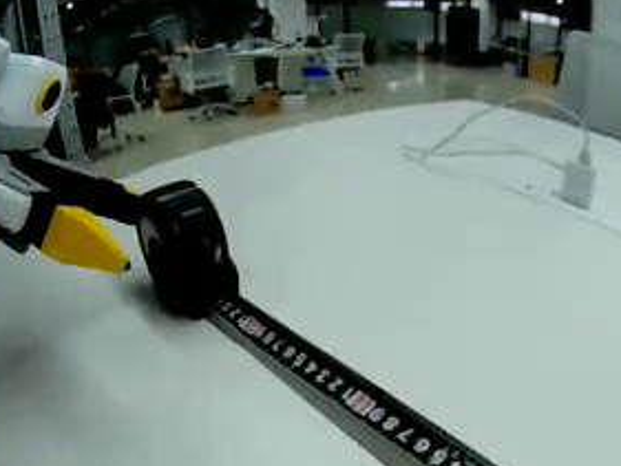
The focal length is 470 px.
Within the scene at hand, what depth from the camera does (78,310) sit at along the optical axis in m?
0.328

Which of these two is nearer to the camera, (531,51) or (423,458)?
(423,458)

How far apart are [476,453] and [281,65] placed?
442.0 cm

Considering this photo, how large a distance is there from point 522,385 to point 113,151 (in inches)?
157.29

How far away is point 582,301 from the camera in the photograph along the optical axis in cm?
28.4

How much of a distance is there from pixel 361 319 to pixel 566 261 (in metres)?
0.181

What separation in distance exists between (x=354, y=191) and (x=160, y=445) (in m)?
0.321

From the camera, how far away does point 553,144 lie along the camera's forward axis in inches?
24.41

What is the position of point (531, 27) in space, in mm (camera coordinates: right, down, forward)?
(2513, -2660, 4844)

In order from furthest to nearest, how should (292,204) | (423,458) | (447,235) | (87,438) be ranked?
(292,204)
(447,235)
(87,438)
(423,458)

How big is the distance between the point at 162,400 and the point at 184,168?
0.492 metres

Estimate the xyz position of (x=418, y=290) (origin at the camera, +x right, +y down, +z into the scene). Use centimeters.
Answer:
(7.2, 3.7, 30.4)

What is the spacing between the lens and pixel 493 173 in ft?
1.644

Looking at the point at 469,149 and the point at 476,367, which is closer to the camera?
the point at 476,367

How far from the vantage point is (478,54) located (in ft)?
17.769

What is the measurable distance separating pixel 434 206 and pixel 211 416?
0.286 meters

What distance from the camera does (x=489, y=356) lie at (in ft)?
0.794

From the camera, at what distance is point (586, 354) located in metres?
0.237

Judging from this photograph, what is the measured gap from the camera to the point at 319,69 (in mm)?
4445

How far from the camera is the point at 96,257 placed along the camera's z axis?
0.200 meters

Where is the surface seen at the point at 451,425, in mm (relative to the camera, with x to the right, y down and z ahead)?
(68, 89, 202)

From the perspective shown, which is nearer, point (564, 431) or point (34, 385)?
point (564, 431)

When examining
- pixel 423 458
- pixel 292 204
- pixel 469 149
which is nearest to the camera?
pixel 423 458
